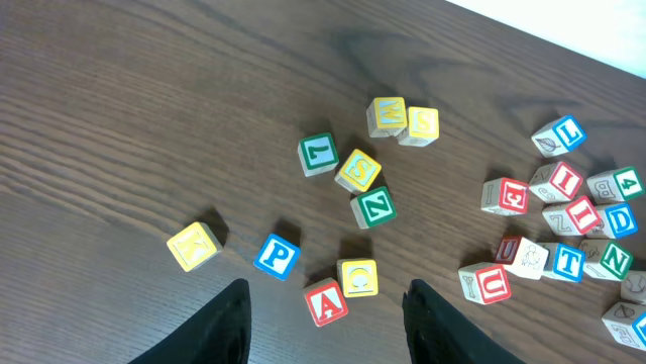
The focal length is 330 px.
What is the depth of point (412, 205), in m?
0.33
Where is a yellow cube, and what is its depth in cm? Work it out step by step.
Pixel: (357, 173)
Opposite edges: (347, 189), (369, 156)
Size in the image = sqrt((369 - 347)^2 + (189 - 156)^2) = 40 px
Actual size ≈ 3.6 cm
Distance = focal length * actual size / size in the image = 330 * 3.6 / 40 = 29.7 cm
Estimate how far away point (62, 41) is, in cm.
31.2
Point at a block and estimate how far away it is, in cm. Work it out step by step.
Pixel: (559, 137)
Opposite edges: (549, 123), (568, 150)
Size in the image = sqrt((568 - 549)^2 + (150 - 123)^2) = 33 px
Actual size ≈ 3.3 cm
Distance = focal length * actual size / size in the image = 330 * 3.3 / 33 = 33.0 cm
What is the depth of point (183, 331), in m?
0.07
